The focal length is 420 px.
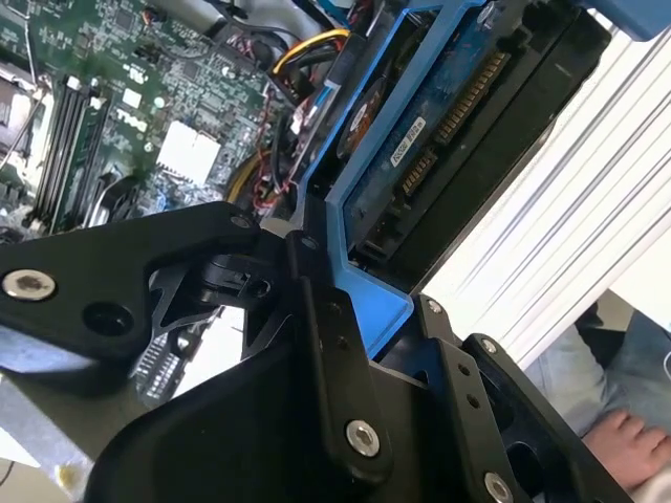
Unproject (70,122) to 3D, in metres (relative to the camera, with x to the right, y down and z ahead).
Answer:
(-0.223, -0.109, 0.347)

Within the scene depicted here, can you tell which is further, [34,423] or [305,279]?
[305,279]

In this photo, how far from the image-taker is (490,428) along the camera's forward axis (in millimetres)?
80

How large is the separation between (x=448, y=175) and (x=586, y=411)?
81.4 centimetres

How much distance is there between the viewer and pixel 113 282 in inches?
2.89

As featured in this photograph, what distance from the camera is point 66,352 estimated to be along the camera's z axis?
0.061 metres

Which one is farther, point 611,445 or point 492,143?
point 611,445

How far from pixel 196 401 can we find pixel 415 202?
7.7 centimetres

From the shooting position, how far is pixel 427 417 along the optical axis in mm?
86

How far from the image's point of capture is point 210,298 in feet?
0.350

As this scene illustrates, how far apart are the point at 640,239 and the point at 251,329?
1.471 ft

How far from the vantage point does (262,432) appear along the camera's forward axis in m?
0.066

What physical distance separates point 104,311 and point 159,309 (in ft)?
0.093

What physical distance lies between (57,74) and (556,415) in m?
0.417

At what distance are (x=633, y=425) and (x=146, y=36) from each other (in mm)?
823

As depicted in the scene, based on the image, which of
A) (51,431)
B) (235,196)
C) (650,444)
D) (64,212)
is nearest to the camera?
(51,431)

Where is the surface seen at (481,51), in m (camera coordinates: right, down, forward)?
(0.038, -0.051, 0.105)

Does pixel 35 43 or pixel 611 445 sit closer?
pixel 35 43

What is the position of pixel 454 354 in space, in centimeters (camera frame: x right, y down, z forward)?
(2.8, 2.5, 9.8)

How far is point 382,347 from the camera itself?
0.125m

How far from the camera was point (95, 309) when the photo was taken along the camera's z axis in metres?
0.069

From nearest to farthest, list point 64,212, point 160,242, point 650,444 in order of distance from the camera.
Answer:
point 160,242
point 64,212
point 650,444

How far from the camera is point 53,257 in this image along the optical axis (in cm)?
7.2
